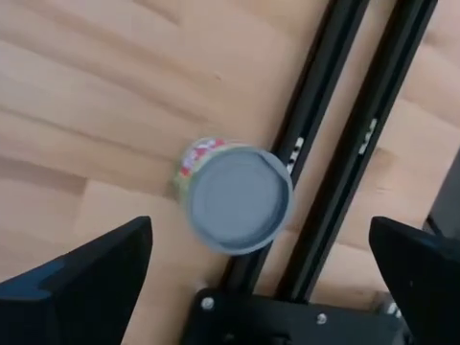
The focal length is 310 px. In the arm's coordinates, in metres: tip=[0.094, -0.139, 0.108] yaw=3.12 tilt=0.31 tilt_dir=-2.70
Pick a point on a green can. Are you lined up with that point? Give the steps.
Green can: at (238, 195)
Going straight down, the gripper lands at: (218, 176)
Gap right in the picture ≈ 0.012 m
Gap up in the picture ≈ -0.014 m
Picture right, in the arm's axes = (cos(yaw), sin(yaw)) = (cos(3.12), sin(3.12)) = (-1.000, 0.022)
Picture up, in the arm's axes = (-sin(yaw), cos(yaw)) = (-0.022, -1.000)
Move = gap right × picture right + gap up × picture up = 0.012 × (-1.000, 0.022) + (-0.014) × (-0.022, -1.000) = (-0.012, 0.014) m
Goal = tip + move = (0.094, -0.139) + (-0.012, 0.014) = (0.082, -0.125) m
Distance to move = √((-0.012)² + 0.014²) = 0.018 m
Lined up (within 0.02 m)? 0.018 < 0.02, so yes
